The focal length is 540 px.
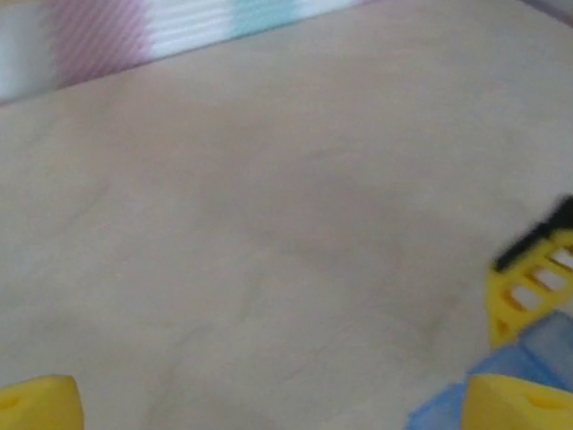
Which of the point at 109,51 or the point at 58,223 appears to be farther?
the point at 109,51

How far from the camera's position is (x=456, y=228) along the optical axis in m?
0.396

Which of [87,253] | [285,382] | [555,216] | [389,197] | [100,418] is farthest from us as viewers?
[389,197]

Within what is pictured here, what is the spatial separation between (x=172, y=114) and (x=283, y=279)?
0.615 feet

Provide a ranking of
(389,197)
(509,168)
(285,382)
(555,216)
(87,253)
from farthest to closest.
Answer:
(509,168) → (389,197) → (87,253) → (285,382) → (555,216)

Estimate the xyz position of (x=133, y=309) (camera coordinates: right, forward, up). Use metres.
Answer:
(-0.091, 0.320, -0.056)

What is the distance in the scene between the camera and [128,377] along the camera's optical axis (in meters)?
0.292

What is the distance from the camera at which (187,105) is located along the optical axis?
0.461 m

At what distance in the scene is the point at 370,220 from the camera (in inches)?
15.43

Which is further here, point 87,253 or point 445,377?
point 87,253

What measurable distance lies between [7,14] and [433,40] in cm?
42.0

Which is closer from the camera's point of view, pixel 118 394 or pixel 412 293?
pixel 118 394

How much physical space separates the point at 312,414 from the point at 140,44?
359 mm

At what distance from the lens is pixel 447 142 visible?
466 mm

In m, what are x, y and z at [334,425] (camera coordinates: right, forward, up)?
(0.025, 0.288, -0.111)

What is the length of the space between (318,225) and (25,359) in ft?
0.663

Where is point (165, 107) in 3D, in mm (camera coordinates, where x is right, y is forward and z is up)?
(-103, 455, 92)

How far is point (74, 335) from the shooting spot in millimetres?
304

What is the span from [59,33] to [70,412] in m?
0.420

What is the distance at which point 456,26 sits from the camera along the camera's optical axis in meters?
0.617

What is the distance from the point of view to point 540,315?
195 millimetres

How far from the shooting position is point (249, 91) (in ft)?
1.590

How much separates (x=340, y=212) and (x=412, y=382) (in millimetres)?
133
